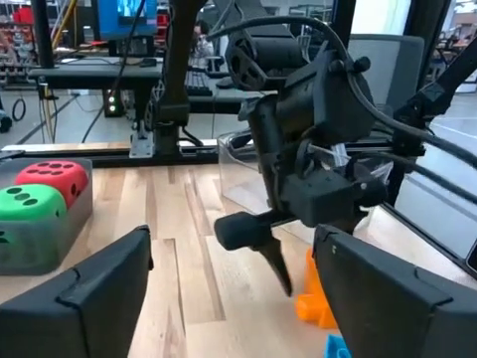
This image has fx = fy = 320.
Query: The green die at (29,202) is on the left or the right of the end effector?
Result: Left
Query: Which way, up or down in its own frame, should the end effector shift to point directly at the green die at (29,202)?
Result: Down
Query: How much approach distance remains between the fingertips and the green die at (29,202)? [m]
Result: ~0.254m
